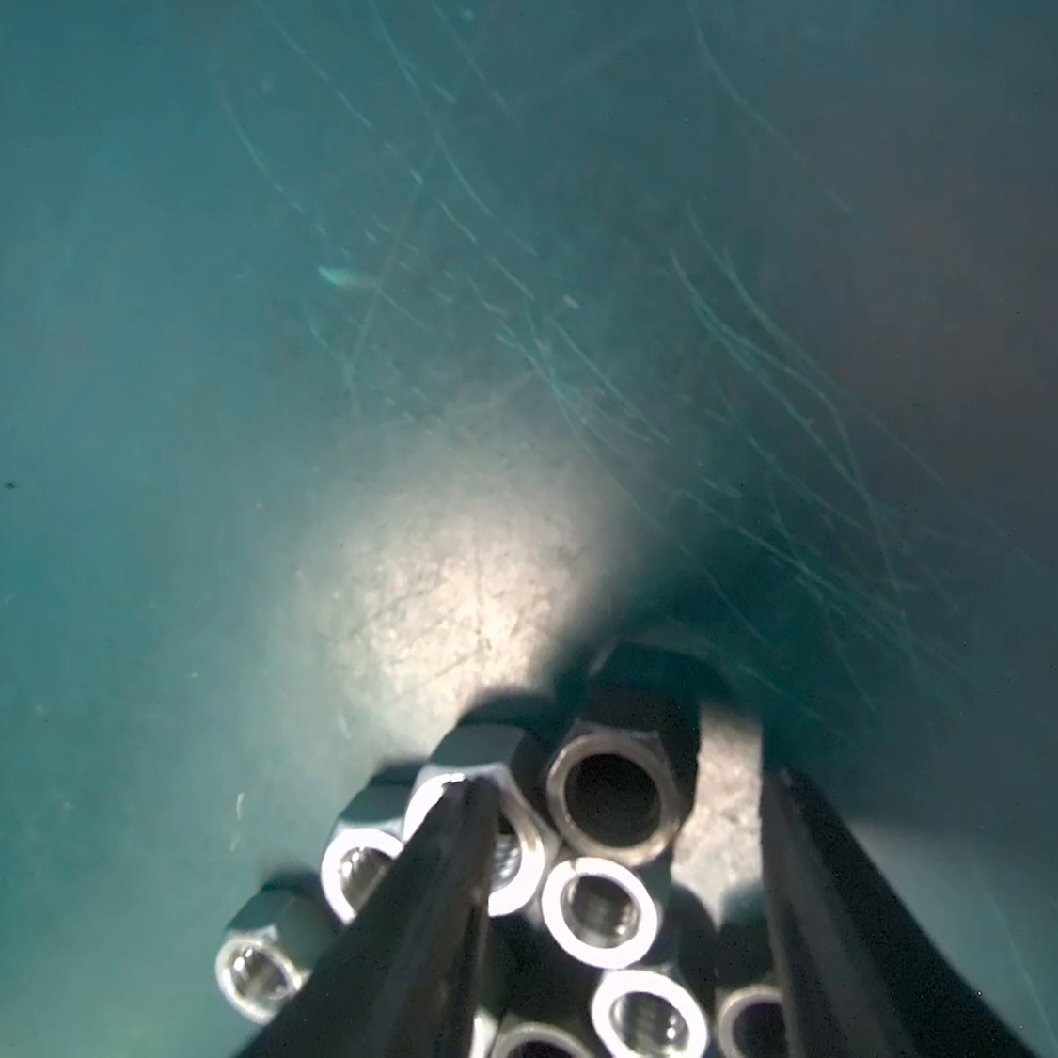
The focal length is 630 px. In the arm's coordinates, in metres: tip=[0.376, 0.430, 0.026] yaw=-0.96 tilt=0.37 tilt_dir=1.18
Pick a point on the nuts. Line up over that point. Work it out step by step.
Nuts: at (609, 800)
Where the gripper would land: (612, 841)
Gap right in the picture ≈ -0.001 m
Gap up in the picture ≈ 0.006 m
Picture right, in the arm's axes = (cos(yaw), sin(yaw)) = (cos(-0.96), sin(-0.96)) = (0.574, -0.819)
Picture up, in the arm's axes = (-sin(yaw), cos(yaw)) = (0.819, 0.574)
Move = gap right · picture right + gap up · picture up = -0.001 · (0.574, -0.819) + 0.006 · (0.819, 0.574) = (0.004, 0.004) m
Goal = tip + move = (0.376, 0.430) + (0.004, 0.004) = (0.380, 0.434) m
Distance to move = √(0.004² + 0.004²) = 0.006 m
Lined up before the move (within 0.02 m)? 0.006 < 0.02, so yes
